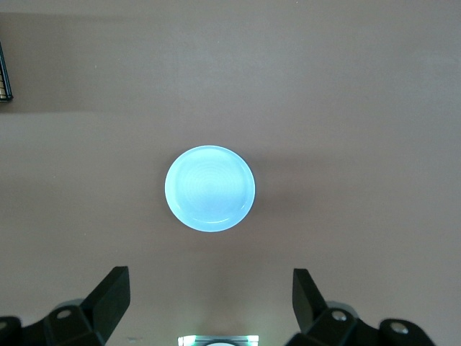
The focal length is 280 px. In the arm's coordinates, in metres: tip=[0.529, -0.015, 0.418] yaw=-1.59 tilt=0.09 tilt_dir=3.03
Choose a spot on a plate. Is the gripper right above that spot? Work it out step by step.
Plate: at (209, 189)
Spot straight below the gripper: (226, 160)
Offset right in the picture ≈ -0.038 m
Offset up in the picture ≈ -0.061 m
Picture right, in the arm's axes = (cos(yaw), sin(yaw)) = (cos(-1.59), sin(-1.59)) = (-0.019, -1.000)
Picture up, in the arm's axes = (-sin(yaw), cos(yaw)) = (1.000, -0.019)
Move = offset right · picture right + offset up · picture up = -0.038 · (-0.019, -1.000) + (-0.061) · (1.000, -0.019) = (-0.060, 0.039) m
New position = tip + move = (0.529, -0.015) + (-0.060, 0.039) = (0.469, 0.024) m
Length of the move = √((-0.060)² + 0.039²) = 0.072 m
Lined up (within 0.02 m)? 0.072 ≥ 0.02, so no
